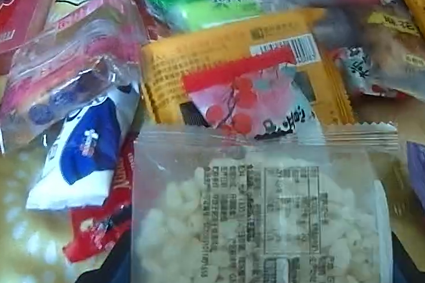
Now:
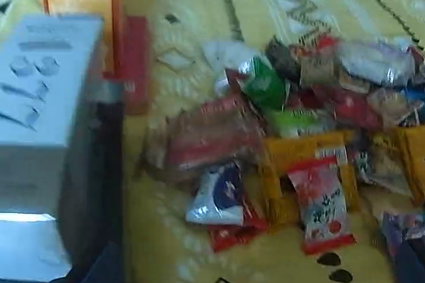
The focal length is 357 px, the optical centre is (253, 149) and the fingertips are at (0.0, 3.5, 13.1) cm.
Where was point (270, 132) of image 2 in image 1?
[172, 34]
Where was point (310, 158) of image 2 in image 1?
[238, 59]
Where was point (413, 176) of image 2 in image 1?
out of view
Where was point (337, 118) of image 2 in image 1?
out of view
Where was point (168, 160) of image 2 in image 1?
[1, 109]
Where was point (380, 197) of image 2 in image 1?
[398, 118]
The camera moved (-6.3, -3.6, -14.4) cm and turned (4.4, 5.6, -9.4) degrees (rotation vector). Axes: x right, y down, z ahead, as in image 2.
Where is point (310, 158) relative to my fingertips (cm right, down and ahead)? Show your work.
Same point in image 1: (238, 59)
Lens distortion: small
Corrected for the turn = (238, 59) rotated by (-4.4, -5.6, 9.4) degrees = (216, 83)
Disparity in x = 216 - 310 = -94 px
Pixels from centre = 216 - 253 = -37 px
Depth = (focal length * move right - pixels from centre * move ahead) / disparity = (357 * (-6.3) - (-37) * (-14.4)) / (-94) = (-2249.1 - 532.8) / (-94) = -2781.9 / (-94) = 29.6 cm
Right of the camera = (x - centre x) * depth / focal length = (310 - 253) * 29.6 / 357 = 4.7 cm
Down from the camera = (y - centre y) * depth / focal length = (158 - 149) * 29.6 / 357 = 0.7 cm
From the fingertips = (right, down, depth) - fingertips = (4.7, 0.7, 29.6) - (0.0, 3.5, 13.1) = (4.7, -2.8, 16.5) cm
Between the fingers? no
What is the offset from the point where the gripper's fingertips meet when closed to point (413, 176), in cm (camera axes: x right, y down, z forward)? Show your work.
Same point in image 1: out of view, so can't triangulate
Estimated depth ~ 30.2 cm
Right of the camera ~ 14.6 cm
Down from the camera ~ 2.4 cm
From the fingertips = (right, down, depth) - fingertips = (14.6, 2.4, 30.2) - (0.0, 3.5, 13.1) = (14.6, -1.1, 17.1) cm
Between the fingers? no
